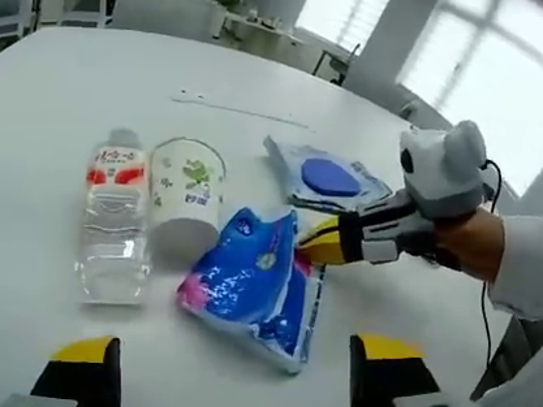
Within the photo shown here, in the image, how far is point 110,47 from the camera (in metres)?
0.536

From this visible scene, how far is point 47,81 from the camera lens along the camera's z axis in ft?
1.059

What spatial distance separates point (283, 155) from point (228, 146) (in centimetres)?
7.7

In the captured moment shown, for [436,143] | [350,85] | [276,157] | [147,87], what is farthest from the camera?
[350,85]

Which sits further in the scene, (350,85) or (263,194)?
(350,85)

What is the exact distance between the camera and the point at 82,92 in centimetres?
33.4

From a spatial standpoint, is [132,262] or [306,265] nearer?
[132,262]

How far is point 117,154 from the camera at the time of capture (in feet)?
0.621

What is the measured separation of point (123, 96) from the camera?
1.201 ft

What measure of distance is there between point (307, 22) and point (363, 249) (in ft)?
15.233

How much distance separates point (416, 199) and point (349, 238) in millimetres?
72

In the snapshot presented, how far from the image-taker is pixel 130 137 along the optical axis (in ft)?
0.760

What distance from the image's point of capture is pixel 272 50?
10.145ft

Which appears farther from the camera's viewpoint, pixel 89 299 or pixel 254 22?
pixel 254 22

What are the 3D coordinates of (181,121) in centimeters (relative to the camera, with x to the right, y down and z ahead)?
(-12.9, -12.2, 37.6)

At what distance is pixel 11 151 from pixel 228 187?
0.266 meters

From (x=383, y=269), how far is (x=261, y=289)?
0.639ft

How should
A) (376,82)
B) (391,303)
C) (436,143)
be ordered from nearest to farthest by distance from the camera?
(436,143) → (391,303) → (376,82)

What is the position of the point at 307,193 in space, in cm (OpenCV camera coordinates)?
(4.7, -1.4, 35.5)

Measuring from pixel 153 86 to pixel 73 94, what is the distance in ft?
0.486

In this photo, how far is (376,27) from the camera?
2638 millimetres

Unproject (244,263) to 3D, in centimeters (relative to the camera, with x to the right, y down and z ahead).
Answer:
(-2.2, 4.9, 22.1)

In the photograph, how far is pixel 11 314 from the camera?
111mm
